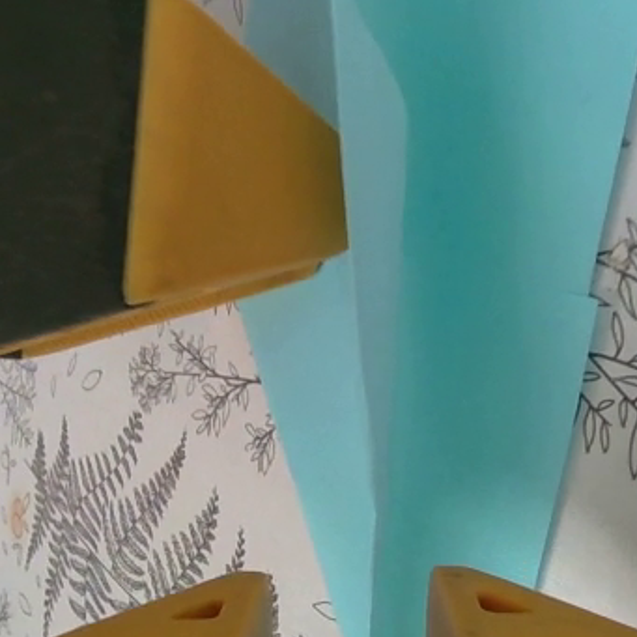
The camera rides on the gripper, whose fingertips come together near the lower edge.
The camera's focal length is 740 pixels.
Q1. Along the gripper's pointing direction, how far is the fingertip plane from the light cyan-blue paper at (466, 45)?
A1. 6.0 cm

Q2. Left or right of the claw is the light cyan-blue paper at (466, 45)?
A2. right

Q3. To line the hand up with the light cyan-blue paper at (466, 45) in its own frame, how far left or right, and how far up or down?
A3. 1.9 cm right, then 6.2 cm up

